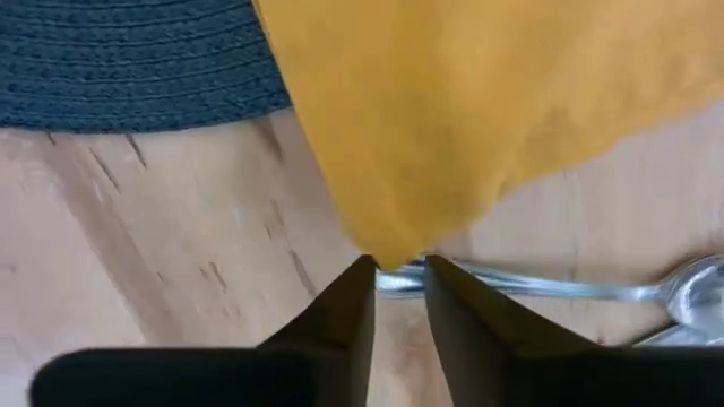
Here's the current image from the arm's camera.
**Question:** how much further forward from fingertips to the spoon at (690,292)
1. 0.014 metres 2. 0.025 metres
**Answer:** 2

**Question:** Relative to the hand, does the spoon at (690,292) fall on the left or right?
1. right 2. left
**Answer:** 1

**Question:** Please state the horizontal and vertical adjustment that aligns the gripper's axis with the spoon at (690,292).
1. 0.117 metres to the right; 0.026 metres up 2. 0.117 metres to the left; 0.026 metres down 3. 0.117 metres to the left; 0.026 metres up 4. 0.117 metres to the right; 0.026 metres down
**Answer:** 4

